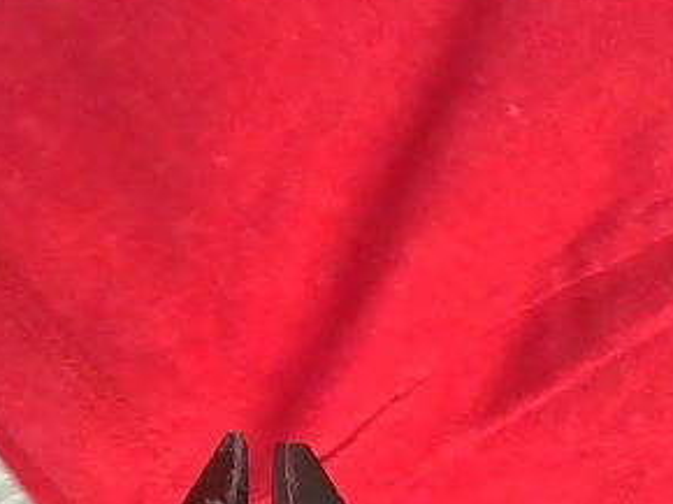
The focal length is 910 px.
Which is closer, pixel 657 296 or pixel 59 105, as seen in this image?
pixel 59 105

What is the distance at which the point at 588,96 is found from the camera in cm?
18.3

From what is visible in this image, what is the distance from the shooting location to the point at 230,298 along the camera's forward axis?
0.188 m

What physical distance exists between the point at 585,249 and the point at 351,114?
2.25 inches

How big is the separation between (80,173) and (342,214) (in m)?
0.052

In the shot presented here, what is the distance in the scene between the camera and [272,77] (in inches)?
6.91

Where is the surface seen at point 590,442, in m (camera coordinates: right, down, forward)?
(0.058, 0.044, 0.208)

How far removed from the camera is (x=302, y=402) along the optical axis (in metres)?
0.197

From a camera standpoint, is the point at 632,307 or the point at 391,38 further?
the point at 632,307

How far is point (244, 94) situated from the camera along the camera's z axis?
0.577ft

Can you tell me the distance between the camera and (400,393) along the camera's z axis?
0.199m

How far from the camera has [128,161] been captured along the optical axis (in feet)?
0.579

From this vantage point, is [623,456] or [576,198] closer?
[576,198]

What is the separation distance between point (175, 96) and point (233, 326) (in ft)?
0.159

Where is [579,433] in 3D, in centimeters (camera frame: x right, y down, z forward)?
(5.5, 4.1, 20.7)

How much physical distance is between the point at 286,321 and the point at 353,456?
0.036 m

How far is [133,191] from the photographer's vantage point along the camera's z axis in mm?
179

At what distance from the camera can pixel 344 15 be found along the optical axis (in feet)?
0.570

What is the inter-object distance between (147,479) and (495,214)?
9.5 cm

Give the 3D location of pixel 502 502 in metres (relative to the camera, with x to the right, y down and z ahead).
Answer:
(0.039, 0.058, 0.210)

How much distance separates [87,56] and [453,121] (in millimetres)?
71
